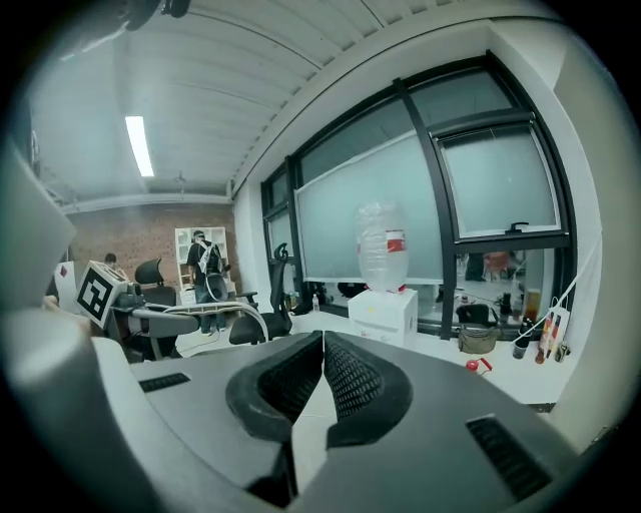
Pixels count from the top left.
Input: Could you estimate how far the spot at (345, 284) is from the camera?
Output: about 1.683 metres
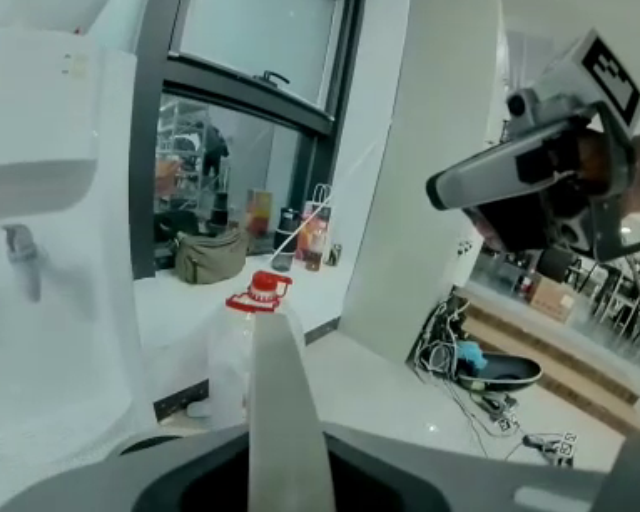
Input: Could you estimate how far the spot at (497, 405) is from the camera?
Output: about 0.945 metres
